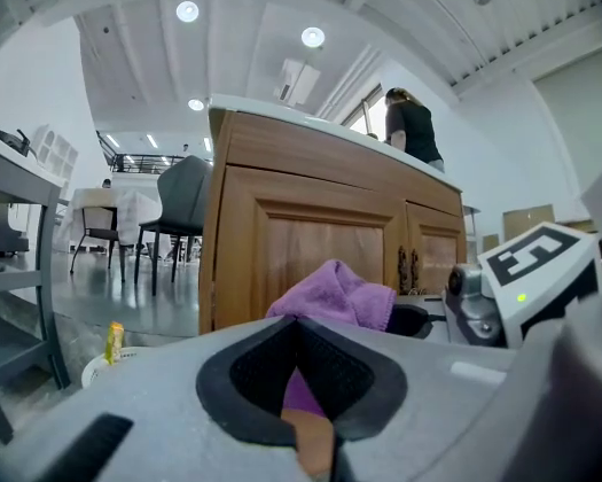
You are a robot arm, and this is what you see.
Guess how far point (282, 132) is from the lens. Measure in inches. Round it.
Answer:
I'd estimate 7 in.
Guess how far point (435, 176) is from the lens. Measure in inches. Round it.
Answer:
I'd estimate 12 in.
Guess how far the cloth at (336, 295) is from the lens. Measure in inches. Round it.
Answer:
I'd estimate 5 in.
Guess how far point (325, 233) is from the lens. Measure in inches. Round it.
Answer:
I'd estimate 8 in.
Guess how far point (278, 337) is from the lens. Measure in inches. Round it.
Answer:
I'd estimate 4 in.
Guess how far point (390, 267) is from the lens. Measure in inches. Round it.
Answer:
I'd estimate 9 in.
